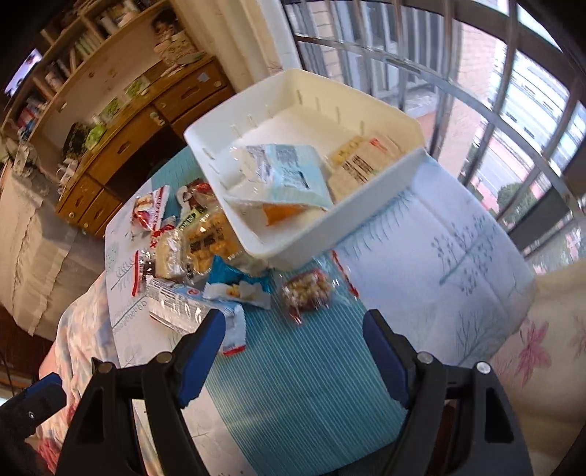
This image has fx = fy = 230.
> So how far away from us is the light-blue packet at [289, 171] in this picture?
About 27.0 cm
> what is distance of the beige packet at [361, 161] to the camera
About 25.1 cm
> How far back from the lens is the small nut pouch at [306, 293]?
About 23.0 cm
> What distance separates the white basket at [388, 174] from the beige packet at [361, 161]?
About 6.5 cm
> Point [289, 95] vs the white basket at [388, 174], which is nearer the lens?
The white basket at [388, 174]
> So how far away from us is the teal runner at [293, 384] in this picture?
About 22.5 cm
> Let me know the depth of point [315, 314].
About 25.0 cm
